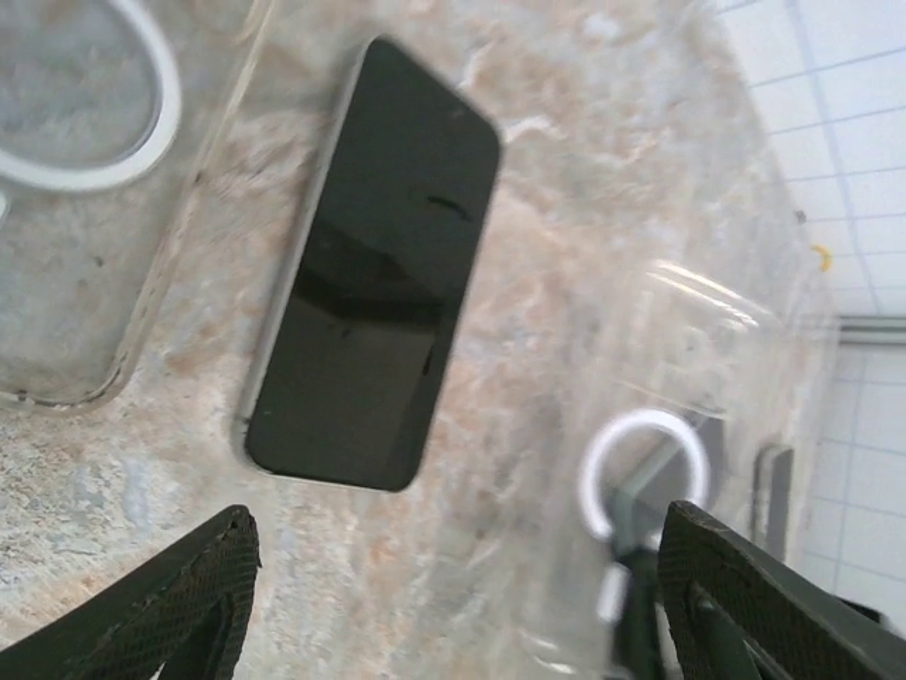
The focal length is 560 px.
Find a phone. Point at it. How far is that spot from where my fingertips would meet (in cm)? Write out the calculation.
Where the fingertips would meet: at (459, 533), depth ≈ 9.6 cm
Phone: at (360, 326), depth ≈ 18.2 cm
Forward = object depth − fingertip depth = 18.2 − 9.6 = 8.6 cm
Right of the fingertips ≈ -3.1 cm
Down from the fingertips ≈ -3.8 cm
Distance = √(forward² + right² + down²) = √(8.6² + (-3.1)² + (-3.8)²) = 9.9 cm
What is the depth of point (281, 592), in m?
0.176
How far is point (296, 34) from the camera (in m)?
0.170
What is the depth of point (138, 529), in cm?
14.6
